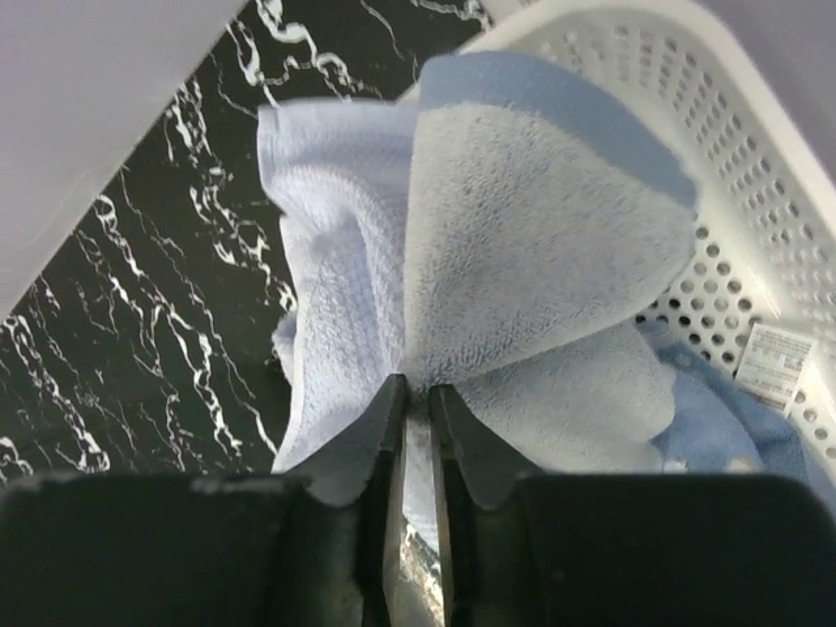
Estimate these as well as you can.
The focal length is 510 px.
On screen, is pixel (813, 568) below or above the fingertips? In the photo, pixel (813, 568) is below the fingertips.
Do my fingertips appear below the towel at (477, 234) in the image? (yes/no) Yes.
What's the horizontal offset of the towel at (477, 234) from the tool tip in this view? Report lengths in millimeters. From here, 17 mm to the right.
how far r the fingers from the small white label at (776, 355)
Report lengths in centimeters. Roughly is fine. 24 cm.
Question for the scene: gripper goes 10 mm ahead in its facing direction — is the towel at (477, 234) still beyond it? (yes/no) yes
